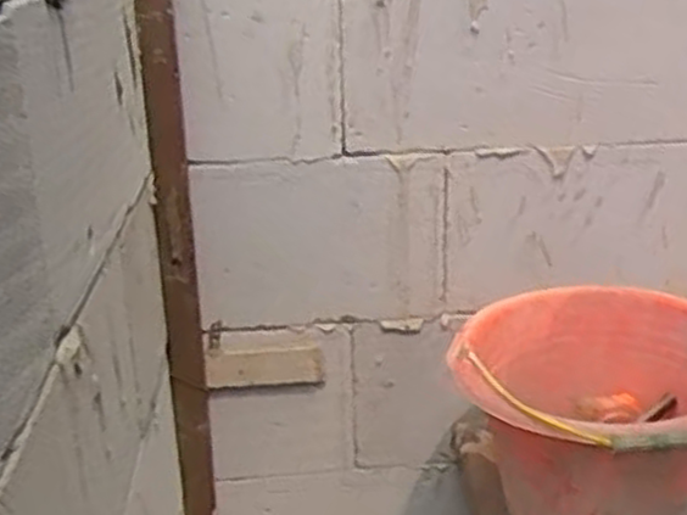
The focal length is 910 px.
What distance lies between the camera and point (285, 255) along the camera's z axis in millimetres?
1076

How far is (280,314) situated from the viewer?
1.100m

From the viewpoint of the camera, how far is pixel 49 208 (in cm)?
56.4

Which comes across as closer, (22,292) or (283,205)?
(22,292)

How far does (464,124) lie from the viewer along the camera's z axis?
3.413 feet

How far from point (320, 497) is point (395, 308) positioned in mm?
277

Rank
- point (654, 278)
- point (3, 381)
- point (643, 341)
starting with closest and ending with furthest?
1. point (3, 381)
2. point (643, 341)
3. point (654, 278)

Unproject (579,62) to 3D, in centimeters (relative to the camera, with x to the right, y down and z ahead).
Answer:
(26.8, -22.1, 102.3)

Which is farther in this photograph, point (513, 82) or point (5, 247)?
point (513, 82)

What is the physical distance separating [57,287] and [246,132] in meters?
0.475

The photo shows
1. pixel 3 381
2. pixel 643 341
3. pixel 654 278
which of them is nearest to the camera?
pixel 3 381

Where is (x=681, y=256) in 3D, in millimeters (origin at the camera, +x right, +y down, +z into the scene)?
(421, -2, 1116)

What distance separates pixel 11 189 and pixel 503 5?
2.161 ft

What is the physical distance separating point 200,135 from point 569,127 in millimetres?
421

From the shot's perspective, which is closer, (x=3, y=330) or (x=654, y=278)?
(x=3, y=330)

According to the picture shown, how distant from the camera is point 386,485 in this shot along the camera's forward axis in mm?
1193

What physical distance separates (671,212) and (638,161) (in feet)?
0.271

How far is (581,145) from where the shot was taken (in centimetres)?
105.6

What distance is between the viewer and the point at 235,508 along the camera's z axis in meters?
1.191

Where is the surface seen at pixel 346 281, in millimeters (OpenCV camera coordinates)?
(4, 29, 1096)

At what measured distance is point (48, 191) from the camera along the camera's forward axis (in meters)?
0.566

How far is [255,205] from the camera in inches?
41.07

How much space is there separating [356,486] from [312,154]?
0.445 metres
